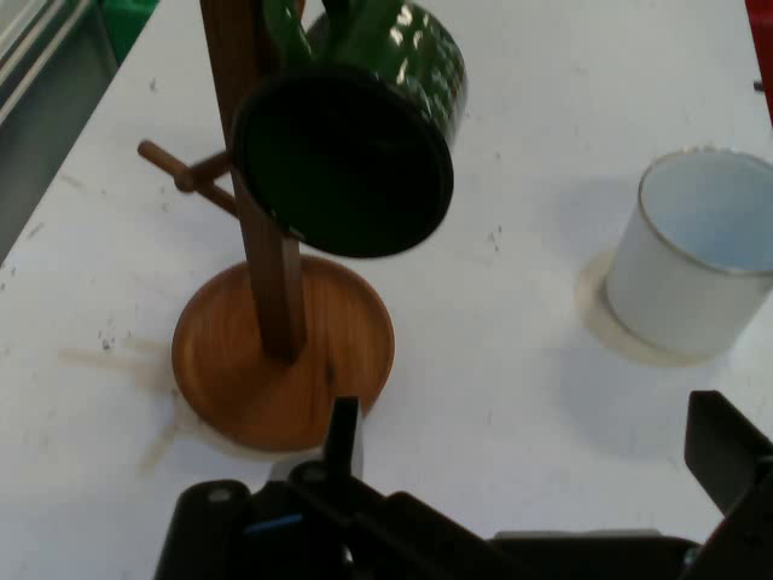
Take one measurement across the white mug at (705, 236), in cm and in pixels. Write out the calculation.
Real size: about 13.7 cm
Opposite edges: (667, 348), (734, 152)
Apparent size = sqrt((734 - 667)^2 + (348 - 152)^2) = 207 px
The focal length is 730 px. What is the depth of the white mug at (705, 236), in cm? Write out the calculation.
Depth = focal length * real size / apparent size = 730 * 13.7 / 207 = 48.3 cm
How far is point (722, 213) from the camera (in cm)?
50.1
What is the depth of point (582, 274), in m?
0.55
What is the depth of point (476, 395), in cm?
49.0
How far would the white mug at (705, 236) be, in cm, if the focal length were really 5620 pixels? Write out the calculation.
Depth = focal length * real size / apparent size = 5620 * 13.7 / 207 = 372.0 cm
